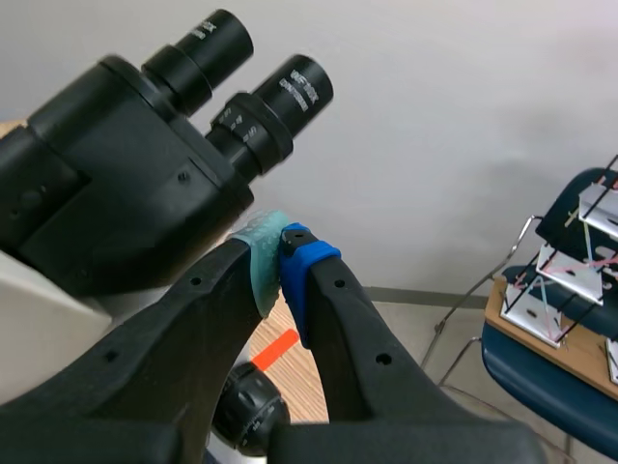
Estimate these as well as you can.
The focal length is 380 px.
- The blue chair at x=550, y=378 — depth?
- That's 89.9 cm.
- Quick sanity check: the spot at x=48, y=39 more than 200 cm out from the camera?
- No.
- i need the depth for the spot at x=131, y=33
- Around 83.9 cm.
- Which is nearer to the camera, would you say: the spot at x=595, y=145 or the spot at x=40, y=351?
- The spot at x=40, y=351.
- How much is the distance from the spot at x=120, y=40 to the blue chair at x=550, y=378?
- About 128.3 cm apart.
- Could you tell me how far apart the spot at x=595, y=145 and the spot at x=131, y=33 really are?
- Straight line: 127.5 cm.
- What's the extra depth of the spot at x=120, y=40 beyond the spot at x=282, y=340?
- That's about 36.3 cm.
